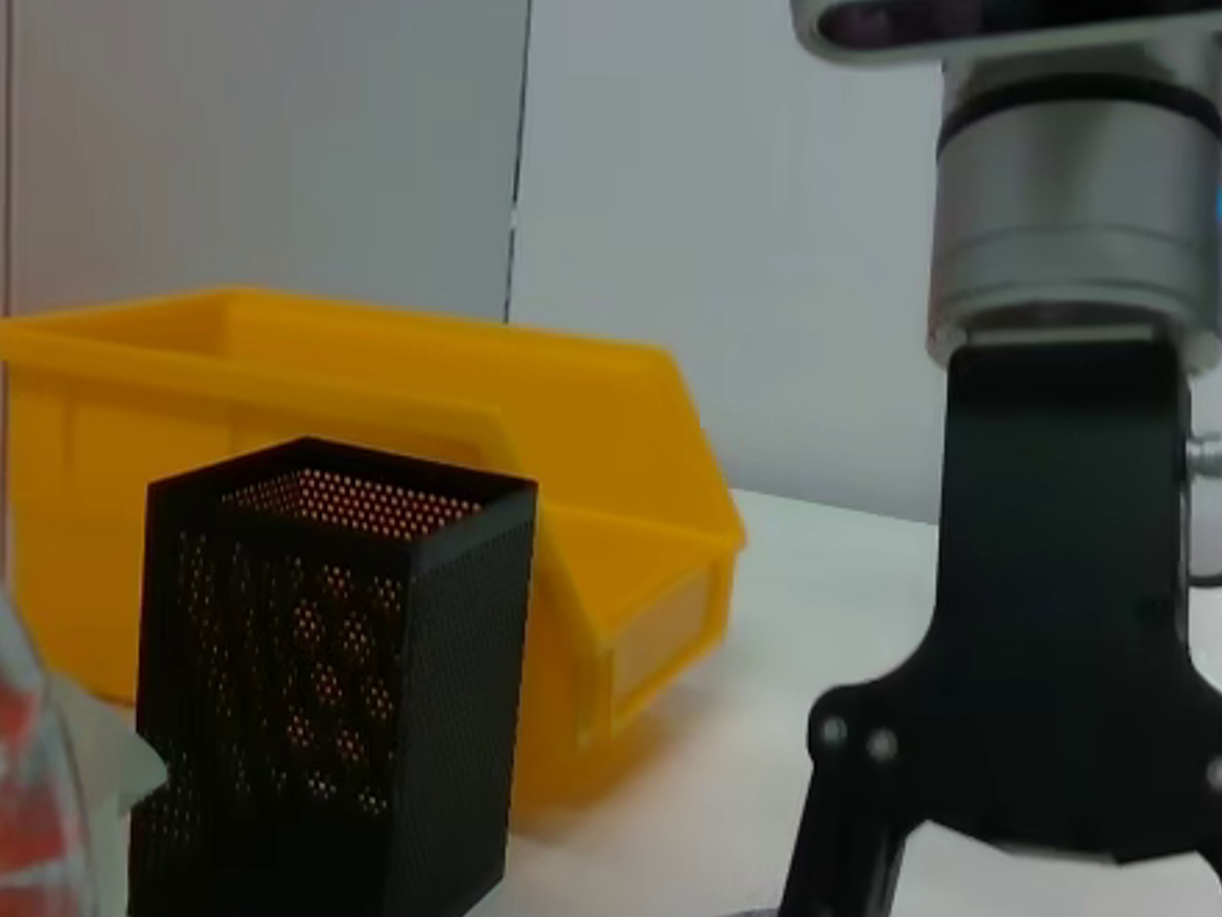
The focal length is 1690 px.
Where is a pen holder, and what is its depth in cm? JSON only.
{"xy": [334, 612], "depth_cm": 37.7}
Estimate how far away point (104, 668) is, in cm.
54.1
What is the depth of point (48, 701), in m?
0.21
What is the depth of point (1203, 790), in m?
0.28
